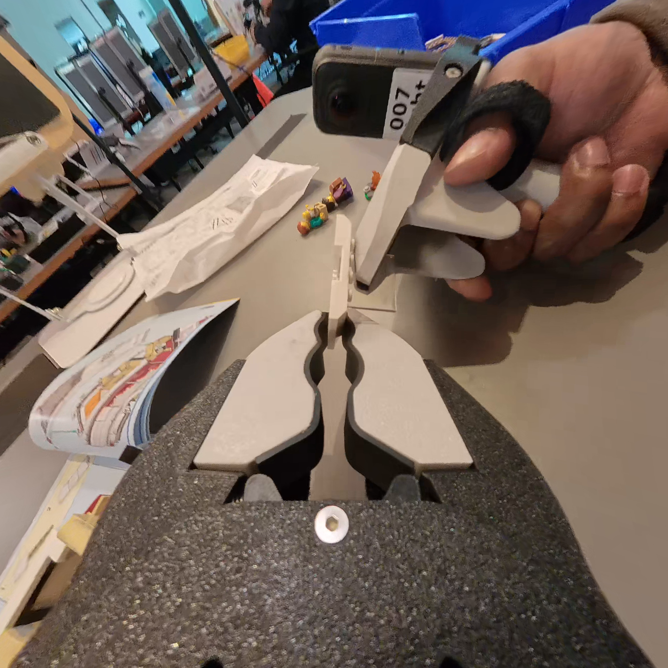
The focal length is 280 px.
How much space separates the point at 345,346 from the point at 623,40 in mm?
171

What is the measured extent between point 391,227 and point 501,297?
0.115 meters

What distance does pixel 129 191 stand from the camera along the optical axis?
1340 millimetres

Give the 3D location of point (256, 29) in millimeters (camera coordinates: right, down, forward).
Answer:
(-479, -1885, 1734)

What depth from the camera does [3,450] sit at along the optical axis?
298mm

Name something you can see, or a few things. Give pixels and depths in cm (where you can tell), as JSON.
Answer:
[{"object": "crumpled white paper bag", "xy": [216, 224]}, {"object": "open instruction booklet", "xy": [108, 390], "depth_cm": 20.4}, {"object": "white studded plate", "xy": [341, 263], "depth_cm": 11.0}]

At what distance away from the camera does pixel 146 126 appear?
1860 mm

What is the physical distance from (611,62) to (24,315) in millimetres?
1879

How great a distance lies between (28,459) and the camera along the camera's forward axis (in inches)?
10.82

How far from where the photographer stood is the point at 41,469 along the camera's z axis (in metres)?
0.259

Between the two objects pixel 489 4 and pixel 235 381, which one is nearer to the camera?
pixel 235 381

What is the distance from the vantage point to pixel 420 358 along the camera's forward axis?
9.5 cm

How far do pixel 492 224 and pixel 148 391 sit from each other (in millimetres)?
221

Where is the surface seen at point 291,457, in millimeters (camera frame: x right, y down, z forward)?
(-10, 30, 68)

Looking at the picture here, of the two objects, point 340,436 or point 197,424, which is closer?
point 197,424

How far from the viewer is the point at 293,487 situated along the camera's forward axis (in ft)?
0.545

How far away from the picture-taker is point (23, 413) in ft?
1.062

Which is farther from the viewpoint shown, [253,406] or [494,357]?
[494,357]
